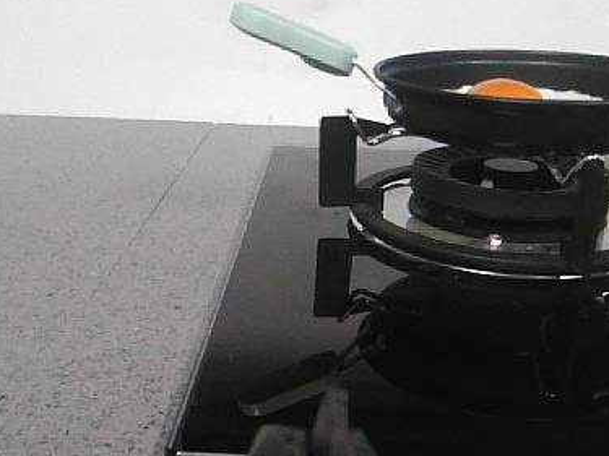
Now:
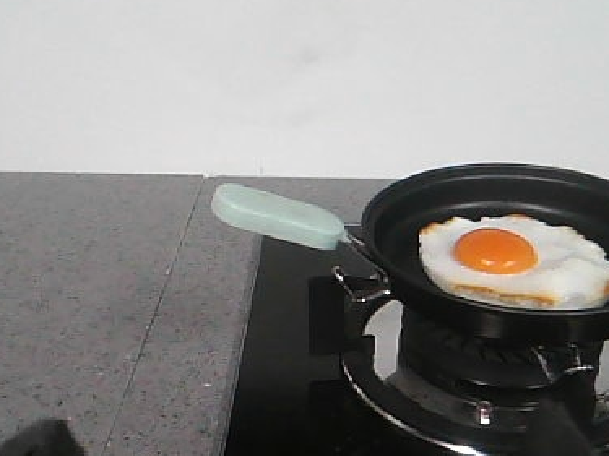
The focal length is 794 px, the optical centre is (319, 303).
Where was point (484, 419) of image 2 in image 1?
[495, 246]
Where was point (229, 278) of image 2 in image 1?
[238, 178]
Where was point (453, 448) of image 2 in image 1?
[464, 270]
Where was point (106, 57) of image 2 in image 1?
out of view
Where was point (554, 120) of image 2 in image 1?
hidden
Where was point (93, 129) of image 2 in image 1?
[108, 71]
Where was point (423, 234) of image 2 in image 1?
hidden
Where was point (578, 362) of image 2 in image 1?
[589, 164]
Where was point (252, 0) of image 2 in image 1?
out of view
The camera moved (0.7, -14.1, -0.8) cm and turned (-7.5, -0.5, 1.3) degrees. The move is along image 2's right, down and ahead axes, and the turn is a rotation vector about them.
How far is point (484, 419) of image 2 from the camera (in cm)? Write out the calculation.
In image 1: (495, 246)
Lens distortion: small
Corrected for the turn = (495, 246) rotated by (7.5, 0.5, -1.3) degrees = (503, 136)
Disparity in y = 136 - 419 = -283 px
Pixels from centre = 136 - 303 = -167 px
Depth = (focal length * move down - pixels from centre * move ahead) / disparity = (794 * (-14.1) - (-167) * (-0.8)) / (-283) = (-11195.4 - 133.6) / (-283) = -11329 / (-283) = 40.0 cm
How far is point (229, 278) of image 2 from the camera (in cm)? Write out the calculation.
In image 1: (238, 178)
Lens distortion: small
Corrected for the turn = (238, 178) rotated by (7.5, 0.5, -1.3) degrees = (239, 71)
Disparity in y = 71 - 278 = -207 px
Pixels from centre = 71 - 303 = -232 px
Depth = (focal length * move down - pixels from centre * move ahead) / disparity = (794 * (-14.1) - (-232) * (-0.8)) / (-207) = (-11195.4 - 185.6) / (-207) = -11381 / (-207) = 55.0 cm
